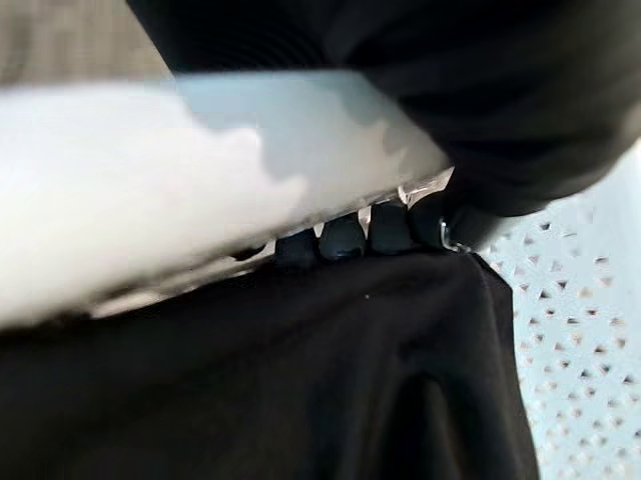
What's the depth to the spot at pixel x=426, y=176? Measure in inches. 3.7 inches
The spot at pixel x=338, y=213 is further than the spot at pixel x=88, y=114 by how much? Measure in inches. 1.3 inches
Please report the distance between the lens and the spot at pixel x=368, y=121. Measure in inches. 2.9 inches
